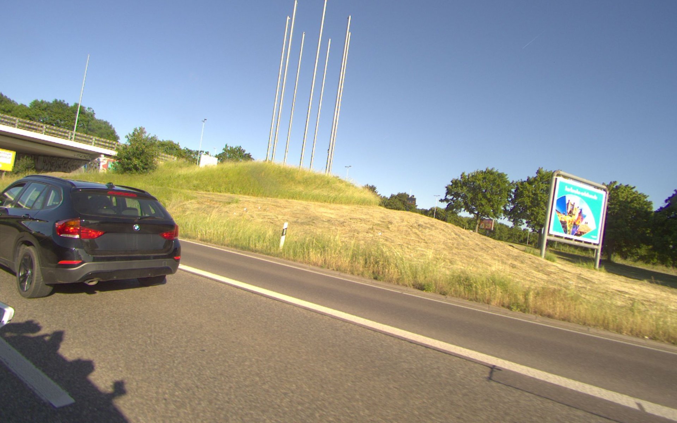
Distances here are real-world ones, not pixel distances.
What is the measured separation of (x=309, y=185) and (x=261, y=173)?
16.4 ft

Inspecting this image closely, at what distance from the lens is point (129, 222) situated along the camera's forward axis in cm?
403

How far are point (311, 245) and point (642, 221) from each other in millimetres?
64677

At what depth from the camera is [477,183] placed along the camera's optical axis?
6477 centimetres

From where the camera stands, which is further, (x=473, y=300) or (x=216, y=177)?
(x=216, y=177)

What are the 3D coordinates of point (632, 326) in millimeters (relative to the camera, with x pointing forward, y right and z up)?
(7574, 6362, -2218)

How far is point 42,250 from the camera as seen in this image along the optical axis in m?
4.09

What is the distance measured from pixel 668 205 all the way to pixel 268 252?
65.0 m

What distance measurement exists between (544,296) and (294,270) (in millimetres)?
6359

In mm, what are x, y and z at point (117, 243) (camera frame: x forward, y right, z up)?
(3853, -2463, -240)

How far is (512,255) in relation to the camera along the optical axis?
911 inches

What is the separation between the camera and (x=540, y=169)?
215ft

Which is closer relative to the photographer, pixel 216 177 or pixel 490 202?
pixel 216 177

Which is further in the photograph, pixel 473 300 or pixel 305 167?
pixel 305 167

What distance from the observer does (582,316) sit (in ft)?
26.0

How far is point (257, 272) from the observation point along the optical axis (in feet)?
27.4

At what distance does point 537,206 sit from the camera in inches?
2439

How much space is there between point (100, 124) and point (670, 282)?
311ft

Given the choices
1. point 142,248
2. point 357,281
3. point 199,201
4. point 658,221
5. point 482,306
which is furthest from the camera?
point 658,221

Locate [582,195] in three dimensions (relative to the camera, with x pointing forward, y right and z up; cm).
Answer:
(3273, 2281, 234)

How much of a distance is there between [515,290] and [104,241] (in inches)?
333

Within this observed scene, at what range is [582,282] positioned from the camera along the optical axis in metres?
18.6

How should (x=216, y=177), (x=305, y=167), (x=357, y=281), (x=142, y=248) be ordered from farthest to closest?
(x=305, y=167)
(x=216, y=177)
(x=357, y=281)
(x=142, y=248)
